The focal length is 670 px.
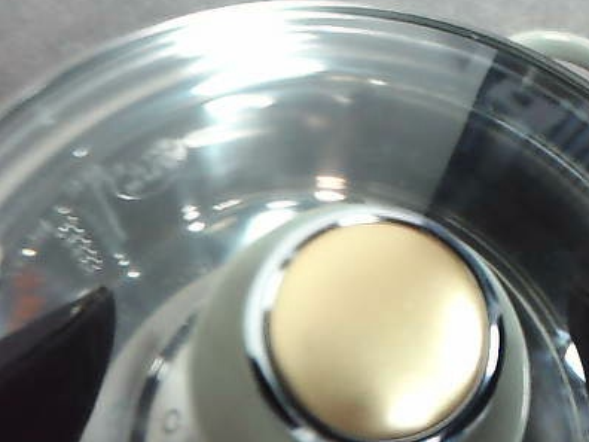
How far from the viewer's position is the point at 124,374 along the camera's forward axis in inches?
10.08

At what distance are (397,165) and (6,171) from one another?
12.6 centimetres

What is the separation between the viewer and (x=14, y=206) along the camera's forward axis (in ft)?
0.637

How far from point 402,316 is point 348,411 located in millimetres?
19

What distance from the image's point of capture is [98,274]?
0.714 ft

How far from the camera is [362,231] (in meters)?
0.132

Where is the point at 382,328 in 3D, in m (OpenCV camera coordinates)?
(0.016, 0.019, 0.124)

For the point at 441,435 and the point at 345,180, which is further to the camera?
the point at 345,180

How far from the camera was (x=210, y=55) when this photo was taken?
215 mm

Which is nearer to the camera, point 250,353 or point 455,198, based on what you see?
point 250,353

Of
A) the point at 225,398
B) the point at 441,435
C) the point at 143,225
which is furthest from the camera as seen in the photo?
the point at 143,225

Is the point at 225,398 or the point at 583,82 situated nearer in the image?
the point at 225,398

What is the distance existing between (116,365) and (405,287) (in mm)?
158

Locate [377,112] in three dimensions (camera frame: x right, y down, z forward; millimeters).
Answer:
(29, -38, 233)

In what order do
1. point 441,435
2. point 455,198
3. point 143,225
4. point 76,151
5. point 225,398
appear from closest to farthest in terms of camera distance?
point 441,435 → point 225,398 → point 76,151 → point 143,225 → point 455,198

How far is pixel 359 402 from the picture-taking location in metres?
0.119

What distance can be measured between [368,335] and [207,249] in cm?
12.4

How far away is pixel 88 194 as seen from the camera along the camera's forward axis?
0.207 metres

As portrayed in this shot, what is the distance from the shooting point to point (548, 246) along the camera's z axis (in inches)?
9.31

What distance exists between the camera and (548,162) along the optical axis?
8.77 inches

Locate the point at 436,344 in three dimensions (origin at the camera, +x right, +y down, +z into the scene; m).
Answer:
(0.026, 0.022, 0.122)

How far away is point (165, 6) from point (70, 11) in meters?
0.053
